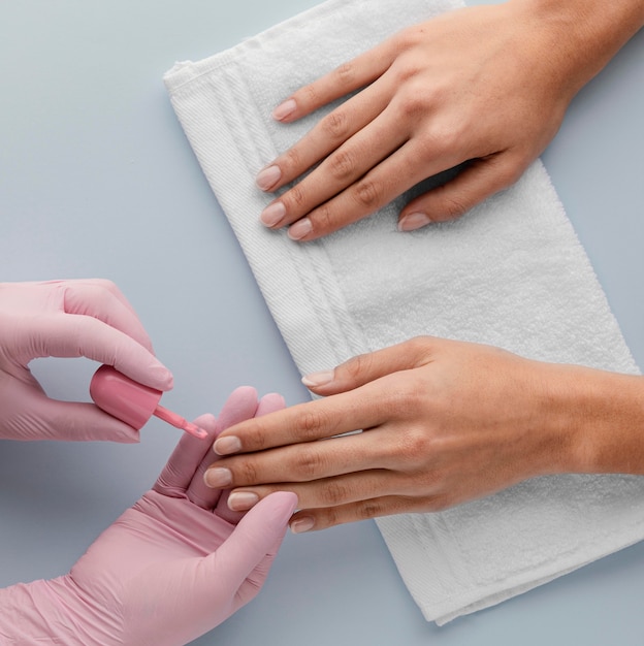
End to end, the nail polish brush at pixel (133, 401) spans about 6 cm.
The nail polish brush at pixel (133, 401) is approximately 2 cm in width.
The depth at the nail polish brush at pixel (133, 401) is 51 cm.
